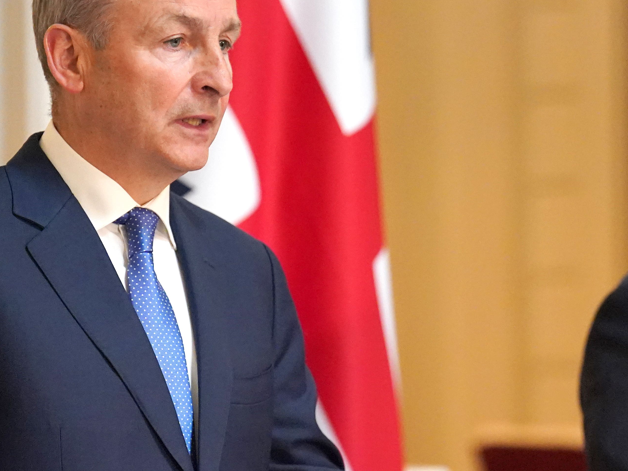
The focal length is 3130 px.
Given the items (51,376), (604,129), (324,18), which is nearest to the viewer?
(51,376)

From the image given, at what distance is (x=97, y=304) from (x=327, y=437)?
85cm

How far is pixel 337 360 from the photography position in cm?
514

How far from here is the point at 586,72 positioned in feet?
43.5

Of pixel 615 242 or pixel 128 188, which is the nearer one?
pixel 128 188

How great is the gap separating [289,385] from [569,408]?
9.71 metres

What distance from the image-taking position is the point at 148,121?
3.44m

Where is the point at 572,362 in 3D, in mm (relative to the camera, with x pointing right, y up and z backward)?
(1116, -549, -13485)

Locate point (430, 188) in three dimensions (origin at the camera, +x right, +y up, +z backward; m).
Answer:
(0.52, 0.21, -13.98)

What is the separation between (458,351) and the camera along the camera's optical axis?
14.0 meters

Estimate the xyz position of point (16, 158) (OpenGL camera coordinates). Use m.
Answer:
(-0.33, 0.09, -3.55)

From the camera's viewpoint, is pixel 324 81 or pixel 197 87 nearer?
pixel 197 87

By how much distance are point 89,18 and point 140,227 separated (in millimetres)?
243

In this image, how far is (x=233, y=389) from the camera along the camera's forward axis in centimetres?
353

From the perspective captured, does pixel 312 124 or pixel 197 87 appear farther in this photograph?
pixel 312 124

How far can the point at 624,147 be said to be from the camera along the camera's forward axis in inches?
520

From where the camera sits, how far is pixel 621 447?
4.42 meters

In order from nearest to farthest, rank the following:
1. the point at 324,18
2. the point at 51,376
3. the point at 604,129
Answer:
the point at 51,376 → the point at 324,18 → the point at 604,129

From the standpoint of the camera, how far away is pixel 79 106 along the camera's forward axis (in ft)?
11.5

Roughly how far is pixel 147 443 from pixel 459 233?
10587mm

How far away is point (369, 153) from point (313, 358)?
1.22 ft

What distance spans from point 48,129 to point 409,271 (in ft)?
34.5

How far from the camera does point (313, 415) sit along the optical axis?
3931 millimetres
